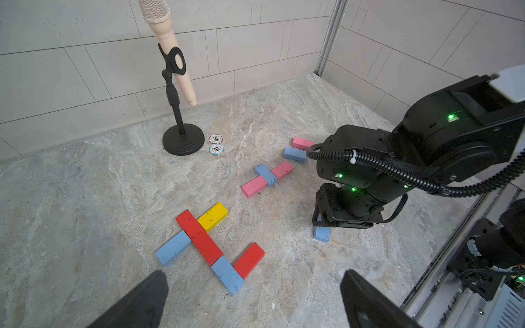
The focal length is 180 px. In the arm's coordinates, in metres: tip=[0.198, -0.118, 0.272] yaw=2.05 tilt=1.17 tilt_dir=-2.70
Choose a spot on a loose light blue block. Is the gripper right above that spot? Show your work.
Loose light blue block: at (322, 236)
Where the gripper would land: (241, 317)
Offset right in the image ≈ 0.164 m
Offset up in the image ≈ 0.127 m
Image right, in the arm's axes = (cos(yaw), sin(yaw)) = (cos(2.05), sin(2.05)) = (-0.461, 0.887)
Image up, in the arm's axes = (-sin(yaw), cos(yaw)) = (-0.887, -0.461)
Move = offset right × image right + offset up × image up = 0.164 × (-0.461, 0.887) + 0.127 × (-0.887, -0.461) = (-0.188, 0.087) m
Target = tip + move = (0.198, -0.118) + (-0.188, 0.087) = (0.010, -0.031) m
Distance to move = √((-0.188)² + 0.087²) = 0.207 m
Lined up (within 0.02 m)? 0.207 ≥ 0.02, so no
